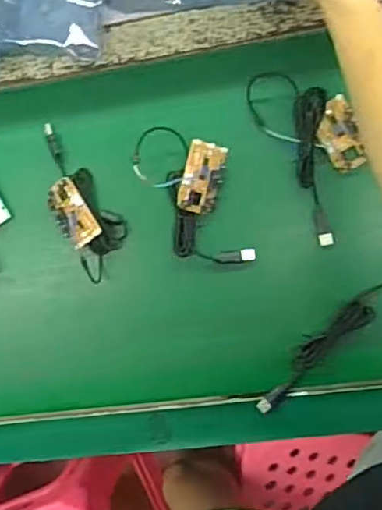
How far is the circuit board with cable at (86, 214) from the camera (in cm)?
68.9
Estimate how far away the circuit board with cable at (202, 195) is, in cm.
66.5
